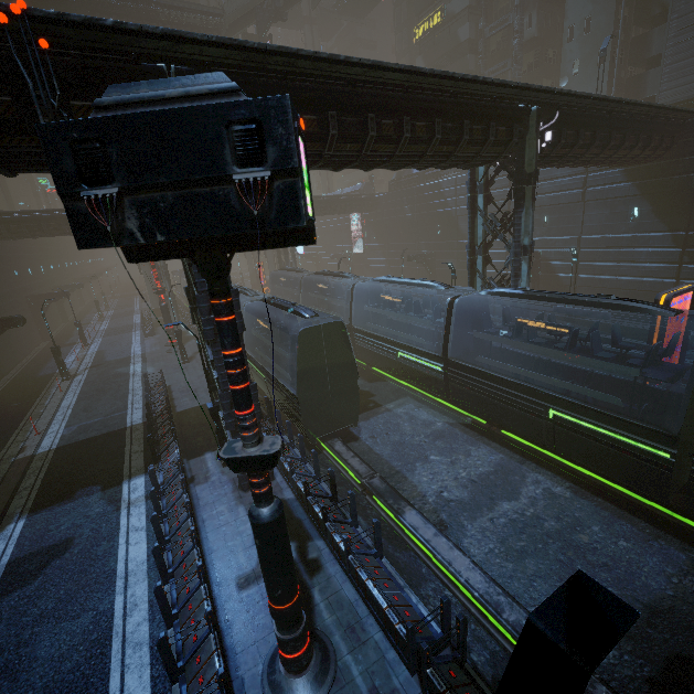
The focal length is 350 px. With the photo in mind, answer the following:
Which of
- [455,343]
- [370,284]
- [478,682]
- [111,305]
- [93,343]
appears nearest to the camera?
[478,682]

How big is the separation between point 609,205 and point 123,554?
31935 mm

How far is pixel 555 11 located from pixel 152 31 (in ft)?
162

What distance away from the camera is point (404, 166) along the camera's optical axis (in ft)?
44.4

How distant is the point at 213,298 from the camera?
4.50 meters

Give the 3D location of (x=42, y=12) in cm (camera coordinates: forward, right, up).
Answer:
(616, -530, 581)

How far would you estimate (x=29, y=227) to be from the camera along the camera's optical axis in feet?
96.7

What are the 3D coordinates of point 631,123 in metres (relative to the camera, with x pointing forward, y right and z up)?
(17.09, 13.78, 10.84)

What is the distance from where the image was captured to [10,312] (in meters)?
31.7

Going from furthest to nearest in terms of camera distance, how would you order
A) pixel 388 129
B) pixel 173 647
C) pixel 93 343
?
1. pixel 93 343
2. pixel 388 129
3. pixel 173 647

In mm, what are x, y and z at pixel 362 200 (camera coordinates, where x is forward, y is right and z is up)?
(43875, 1923, 18209)

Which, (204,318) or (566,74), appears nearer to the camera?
(204,318)

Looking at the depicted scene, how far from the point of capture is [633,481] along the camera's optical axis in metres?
10.3

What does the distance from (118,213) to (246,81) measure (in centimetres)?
696

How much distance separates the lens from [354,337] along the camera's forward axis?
22.7 meters

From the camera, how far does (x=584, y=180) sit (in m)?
24.8

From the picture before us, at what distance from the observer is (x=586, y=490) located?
11868 millimetres

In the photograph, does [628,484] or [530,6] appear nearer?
[628,484]

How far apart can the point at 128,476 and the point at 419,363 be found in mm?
13202

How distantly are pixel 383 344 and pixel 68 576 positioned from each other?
50.7 feet

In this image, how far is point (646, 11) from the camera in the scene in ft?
99.1

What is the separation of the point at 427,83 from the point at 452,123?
1987mm

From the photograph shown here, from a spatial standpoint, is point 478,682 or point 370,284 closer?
point 478,682
